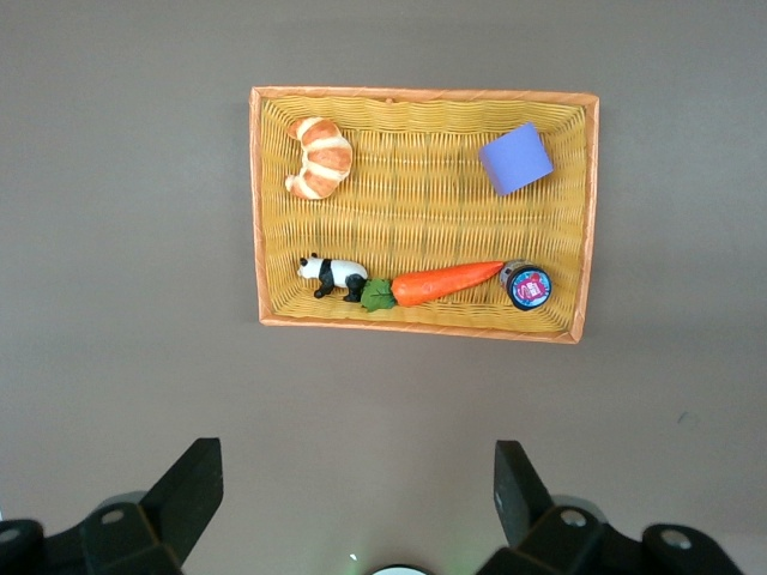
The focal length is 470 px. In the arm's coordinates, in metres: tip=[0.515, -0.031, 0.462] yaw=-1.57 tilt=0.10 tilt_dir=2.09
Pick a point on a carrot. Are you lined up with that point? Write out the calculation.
Carrot: pixel (414, 288)
Spot straight below the gripper: (410, 293)
Gap right in the picture ~ 0.004 m
Gap up in the picture ~ 0.008 m
Picture right, in the arm's axes = (cos(yaw), sin(yaw)) = (cos(-1.57), sin(-1.57)) = (0.001, -1.000)
Picture up, in the arm's axes = (-sin(yaw), cos(yaw)) = (1.000, 0.001)
Move = gap right * picture right + gap up * picture up = 0.004 * (0.001, -1.000) + 0.008 * (1.000, 0.001) = (0.008, -0.004) m
Target = tip + move = (0.515, -0.031) + (0.008, -0.004) = (0.523, -0.035) m
Length of the move = sqrt(0.008**2 + (-0.004)**2) = 0.009 m
Lined up (within 0.02 m)? 0.009 < 0.02, so yes
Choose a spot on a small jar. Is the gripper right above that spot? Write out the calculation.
Small jar: pixel (525, 282)
Spot straight below the gripper: (410, 293)
Gap right in the picture ~ 0.132 m
Gap up in the picture ~ 0.021 m
Picture right, in the arm's axes = (cos(yaw), sin(yaw)) = (cos(-1.57), sin(-1.57)) = (0.001, -1.000)
Picture up, in the arm's axes = (-sin(yaw), cos(yaw)) = (1.000, 0.001)
Move = gap right * picture right + gap up * picture up = 0.132 * (0.001, -1.000) + 0.021 * (1.000, 0.001) = (0.021, -0.132) m
Target = tip + move = (0.515, -0.031) + (0.021, -0.132) = (0.536, -0.163) m
Length of the move = sqrt(0.021**2 + (-0.132)**2) = 0.134 m
Lined up (within 0.02 m)? 0.134 >= 0.02, so no
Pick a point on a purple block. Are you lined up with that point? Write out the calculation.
Purple block: pixel (515, 161)
Spot straight below the gripper: (410, 293)
Gap right in the picture ~ 0.121 m
Gap up in the picture ~ 0.156 m
Picture right, in the arm's axes = (cos(yaw), sin(yaw)) = (cos(-1.57), sin(-1.57)) = (0.001, -1.000)
Picture up, in the arm's axes = (-sin(yaw), cos(yaw)) = (1.000, 0.001)
Move = gap right * picture right + gap up * picture up = 0.121 * (0.001, -1.000) + 0.156 * (1.000, 0.001) = (0.156, -0.121) m
Target = tip + move = (0.515, -0.031) + (0.156, -0.121) = (0.671, -0.152) m
Length of the move = sqrt(0.156**2 + (-0.121)**2) = 0.197 m
Lined up (within 0.02 m)? 0.197 >= 0.02, so no
